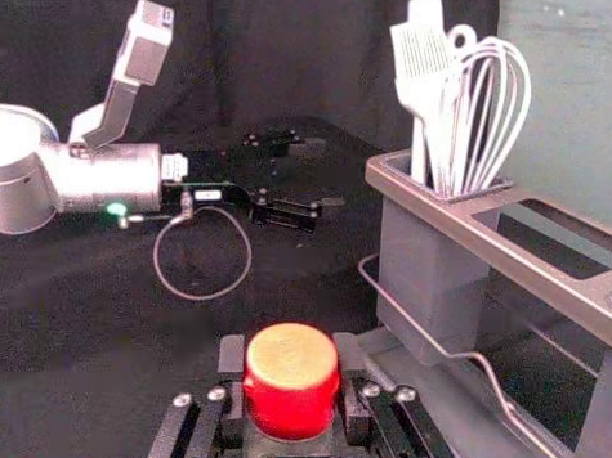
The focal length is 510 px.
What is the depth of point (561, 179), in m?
0.82
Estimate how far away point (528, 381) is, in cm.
35.7
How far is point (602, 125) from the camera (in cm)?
74.3
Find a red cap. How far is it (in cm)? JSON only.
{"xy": [291, 378], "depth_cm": 13.1}
